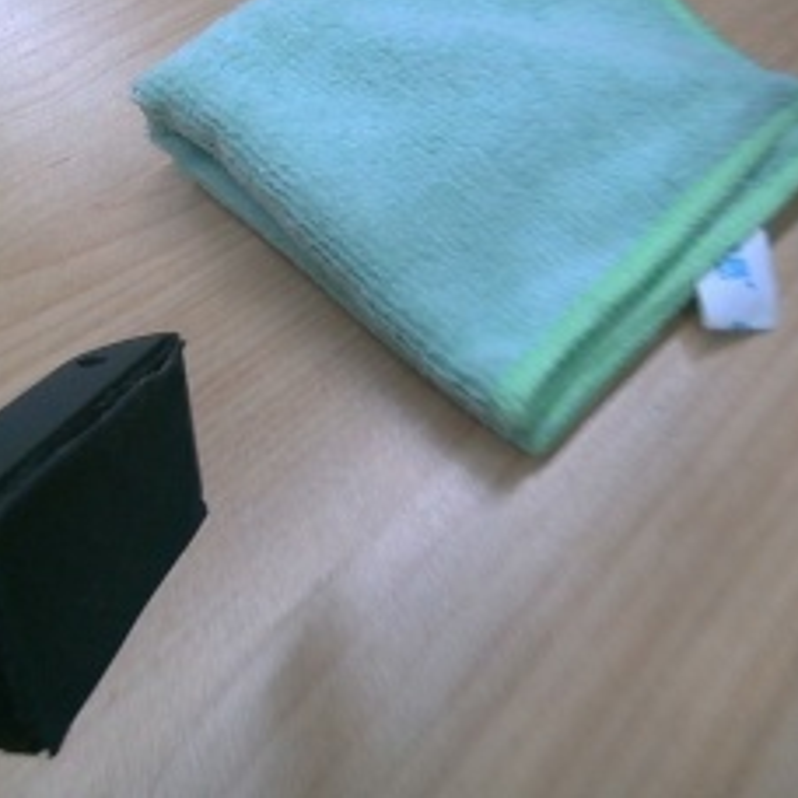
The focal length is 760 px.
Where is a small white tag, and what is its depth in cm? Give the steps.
Position in the image: (736, 285)
Edge pixels: (730, 254), (743, 330)
Size in the image = sqrt((743 - 730)**2 + (330 - 254)**2) = 77 px
True size ~ 1.7 cm
Distance from the camera = focal length * true size / size in the image = 760 * 1.7 / 77 = 16.8 cm
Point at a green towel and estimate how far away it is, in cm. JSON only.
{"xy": [481, 124], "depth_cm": 16.3}
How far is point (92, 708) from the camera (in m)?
0.126
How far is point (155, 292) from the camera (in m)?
0.167
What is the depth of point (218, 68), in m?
0.162
